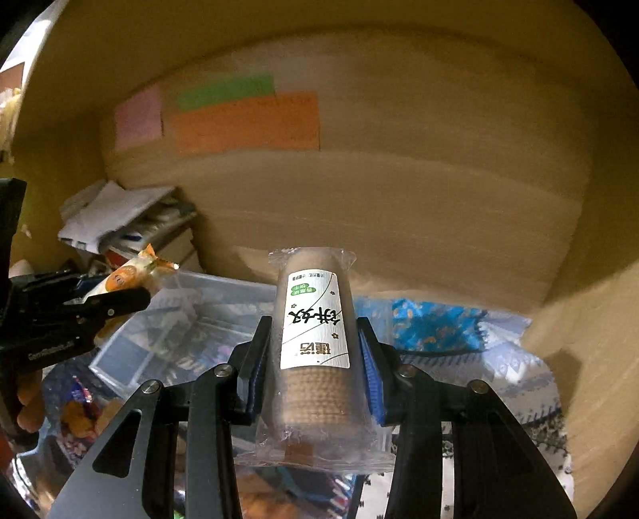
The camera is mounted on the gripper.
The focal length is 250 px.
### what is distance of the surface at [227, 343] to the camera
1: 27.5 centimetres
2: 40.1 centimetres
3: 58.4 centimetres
1: 27.5 centimetres

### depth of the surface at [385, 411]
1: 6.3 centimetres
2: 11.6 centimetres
1: 6.3 centimetres

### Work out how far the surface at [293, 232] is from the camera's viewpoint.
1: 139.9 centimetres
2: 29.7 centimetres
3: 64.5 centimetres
2: 29.7 centimetres

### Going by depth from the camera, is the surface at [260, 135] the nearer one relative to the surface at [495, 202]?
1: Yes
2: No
2: No

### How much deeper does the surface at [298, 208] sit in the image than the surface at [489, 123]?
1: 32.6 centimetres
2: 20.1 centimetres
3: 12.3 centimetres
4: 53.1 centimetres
3: 12.3 centimetres

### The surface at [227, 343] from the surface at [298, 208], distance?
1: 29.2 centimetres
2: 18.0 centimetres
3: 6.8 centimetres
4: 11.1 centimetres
2: 18.0 centimetres

